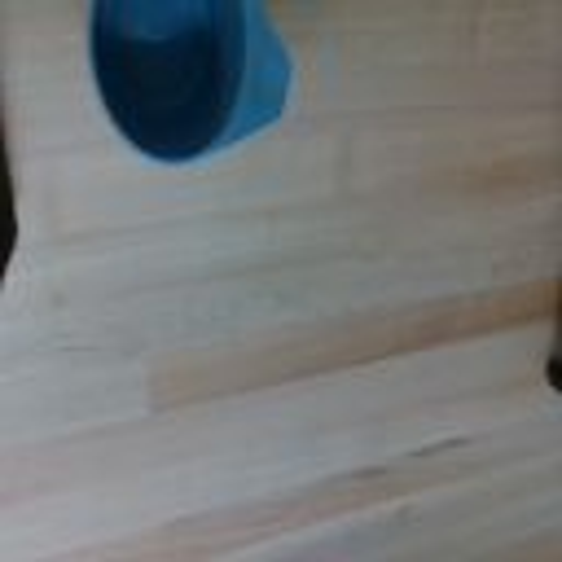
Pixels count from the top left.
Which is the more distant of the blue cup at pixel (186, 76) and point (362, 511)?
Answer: Farther: point (362, 511)
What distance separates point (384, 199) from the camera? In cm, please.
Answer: That's 43.2 cm.
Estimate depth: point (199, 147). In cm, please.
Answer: Depth: 28.5 cm.
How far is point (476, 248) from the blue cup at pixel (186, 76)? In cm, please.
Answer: Close to 26.6 cm.
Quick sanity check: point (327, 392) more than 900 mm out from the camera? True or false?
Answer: false
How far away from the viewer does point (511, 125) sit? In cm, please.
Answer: 45.3 cm, roughly.
